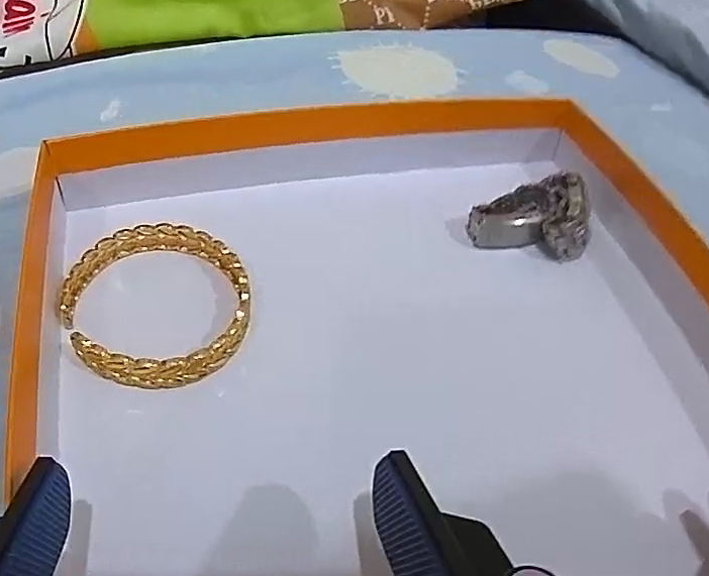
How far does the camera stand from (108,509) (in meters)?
0.13

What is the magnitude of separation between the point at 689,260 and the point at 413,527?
151 mm

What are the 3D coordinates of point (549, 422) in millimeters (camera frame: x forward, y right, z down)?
(169, 57, 37)

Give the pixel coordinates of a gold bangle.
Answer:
(158, 310)

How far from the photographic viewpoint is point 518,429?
0.17 metres

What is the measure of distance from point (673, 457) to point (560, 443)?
0.04m

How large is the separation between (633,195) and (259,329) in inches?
5.76

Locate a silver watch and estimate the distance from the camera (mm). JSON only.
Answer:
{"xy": [533, 215], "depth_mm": 215}

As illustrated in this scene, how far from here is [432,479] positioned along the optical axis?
0.500 feet

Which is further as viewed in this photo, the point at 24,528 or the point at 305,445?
the point at 305,445

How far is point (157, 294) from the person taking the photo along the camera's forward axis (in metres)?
0.18

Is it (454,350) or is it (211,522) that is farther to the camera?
(454,350)

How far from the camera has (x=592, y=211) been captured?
238mm

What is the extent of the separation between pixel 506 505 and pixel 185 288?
113mm

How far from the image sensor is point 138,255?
19.2 centimetres

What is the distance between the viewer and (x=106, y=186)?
0.661 ft

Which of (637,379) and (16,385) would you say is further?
(637,379)

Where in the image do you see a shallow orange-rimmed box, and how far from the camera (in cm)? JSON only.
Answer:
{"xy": [26, 373], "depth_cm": 13.0}

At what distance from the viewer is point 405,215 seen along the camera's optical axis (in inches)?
8.74

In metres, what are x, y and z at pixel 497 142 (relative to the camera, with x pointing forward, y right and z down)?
(0.244, 0.059, -0.058)
